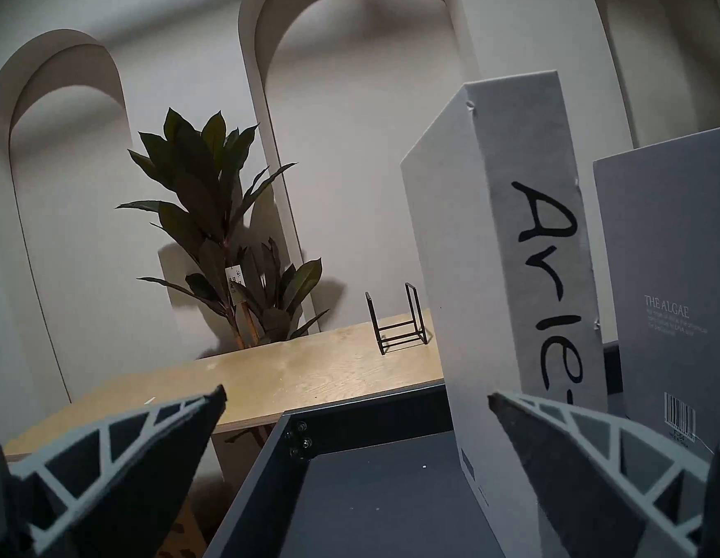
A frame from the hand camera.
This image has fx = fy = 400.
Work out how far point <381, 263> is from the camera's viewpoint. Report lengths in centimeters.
161.6 cm
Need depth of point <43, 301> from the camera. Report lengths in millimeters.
1722 mm
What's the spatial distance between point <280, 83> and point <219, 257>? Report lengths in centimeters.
79.9 cm
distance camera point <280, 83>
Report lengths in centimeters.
156.0 cm
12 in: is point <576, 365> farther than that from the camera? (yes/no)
No
